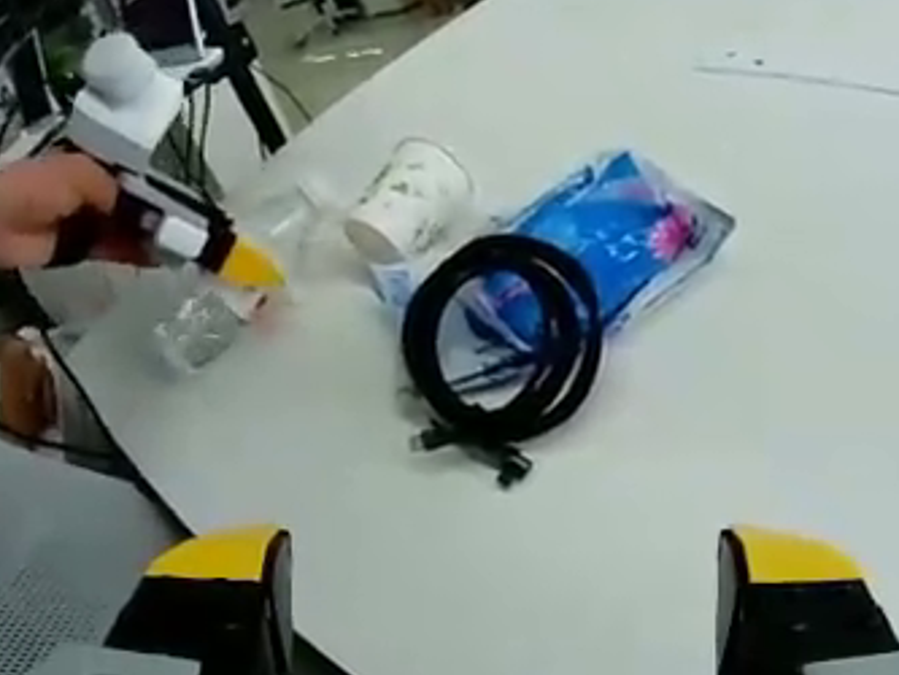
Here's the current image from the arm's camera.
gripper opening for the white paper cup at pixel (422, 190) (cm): 6
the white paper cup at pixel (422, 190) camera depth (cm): 39
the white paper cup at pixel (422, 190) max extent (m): 0.09
